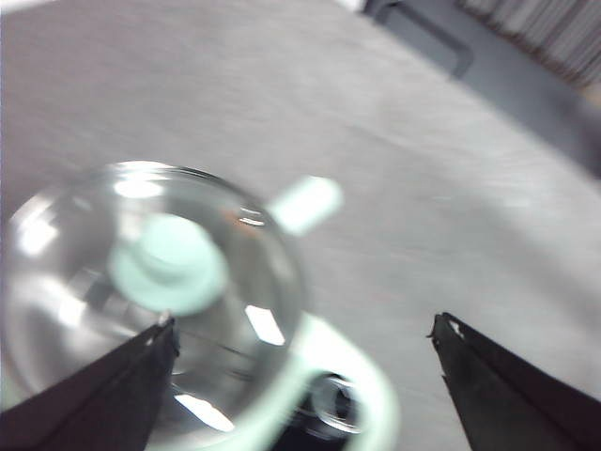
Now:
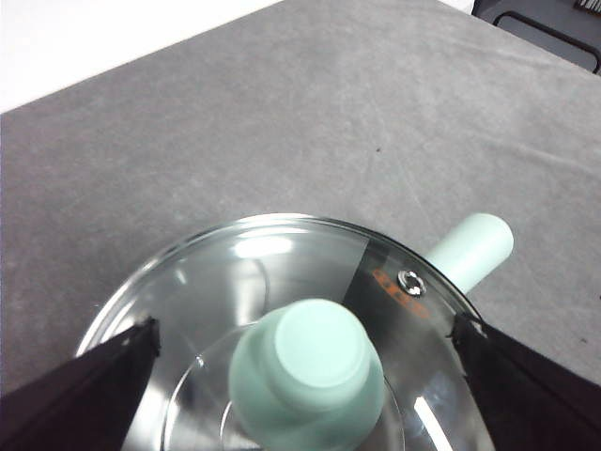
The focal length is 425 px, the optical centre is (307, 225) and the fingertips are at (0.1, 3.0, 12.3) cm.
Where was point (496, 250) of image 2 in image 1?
[330, 205]
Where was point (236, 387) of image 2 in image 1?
[120, 270]
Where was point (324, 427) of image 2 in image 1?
[177, 290]
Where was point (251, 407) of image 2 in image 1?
[128, 281]
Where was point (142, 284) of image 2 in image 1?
[46, 207]
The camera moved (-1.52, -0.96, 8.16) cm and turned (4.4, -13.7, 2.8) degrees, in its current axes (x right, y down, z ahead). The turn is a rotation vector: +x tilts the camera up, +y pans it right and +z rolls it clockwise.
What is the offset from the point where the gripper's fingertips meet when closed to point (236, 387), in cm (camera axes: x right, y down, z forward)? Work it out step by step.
Same point in image 1: (120, 270)
Lens distortion: small
Without the rotation = (120, 270) rotated by (-4.4, 13.7, -2.8) degrees = (233, 305)
Disparity in y = 305 - 387 = -82 px
Pixels from centre = 305 - 225 = 80 px
Depth = (focal length · move down - pixels from centre · move ahead) / disparity = (425 · (-0.96) - 80 · 8.16) / (-82) = (-408 - 652.8) / (-82) = -1060.8 / (-82) = 12.9 cm
Right of the camera = (x - centre x) · depth / focal length = (236 - 307) · 12.9 / 425 = -2.2 cm
Down from the camera = (y - centre y) · depth / focal length = (387 - 225) · 12.9 / 425 = 4.9 cm
Offset = (right, down, depth) - fingertips = (-2.2, 4.9, 12.9) - (0.1, 3.0, 12.3) = (-2.3, 1.9, 0.6) cm
Between the fingers? no
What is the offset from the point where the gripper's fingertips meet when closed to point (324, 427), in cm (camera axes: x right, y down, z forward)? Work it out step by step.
Same point in image 1: (177, 290)
Lens distortion: small
Without the rotation = (177, 290) rotated by (-4.4, 13.7, -2.8) degrees = (285, 324)
Disparity in y = 324 - 427 = -103 px
Pixels from centre = 324 - 225 = 99 px
Depth = (focal length · move down - pixels from centre · move ahead) / disparity = (425 · (-0.96) - 99 · 8.16) / (-103) = (-408 - 807.84) / (-103) = -1215.84 / (-103) = 11.8 cm
Right of the camera = (x - centre x) · depth / focal length = (324 - 307) · 11.8 / 425 = 0.5 cm
Down from the camera = (y - centre y) · depth / focal length = (427 - 225) · 11.8 / 425 = 5.6 cm
Offset = (right, down, depth) - fingertips = (0.5, 5.6, 11.8) - (0.1, 3.0, 12.3) = (0.4, 2.6, -0.5) cm
Between the fingers? no
